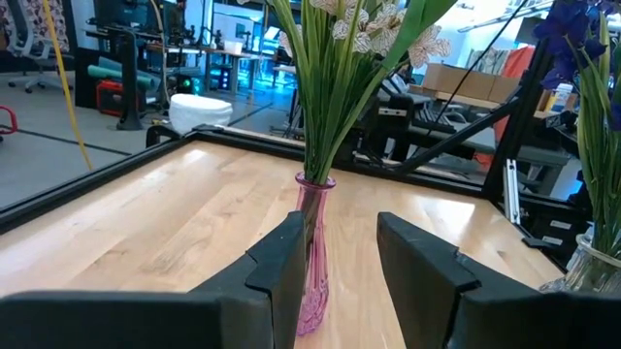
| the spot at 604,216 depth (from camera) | 10.2 in |
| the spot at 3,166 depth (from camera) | 94.4 in |
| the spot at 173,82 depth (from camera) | 171.3 in |
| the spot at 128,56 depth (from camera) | 140.7 in |
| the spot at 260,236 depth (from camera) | 16.7 in |
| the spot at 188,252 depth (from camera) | 14.5 in |
